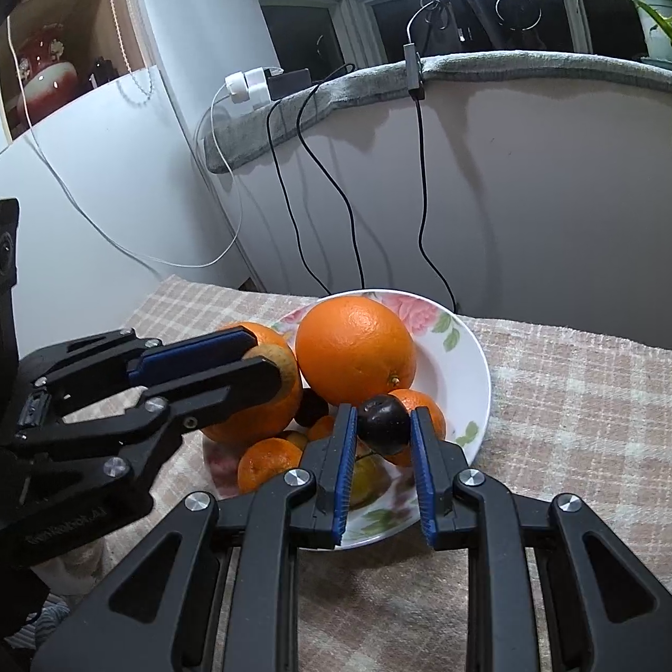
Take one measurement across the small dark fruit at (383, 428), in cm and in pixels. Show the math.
True size ≈ 2.4 cm
Edges: (383, 394), (383, 455)
Apparent size = 455 - 394 = 61 px
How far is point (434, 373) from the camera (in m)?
0.193
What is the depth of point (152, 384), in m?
0.110
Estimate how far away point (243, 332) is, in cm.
13.0
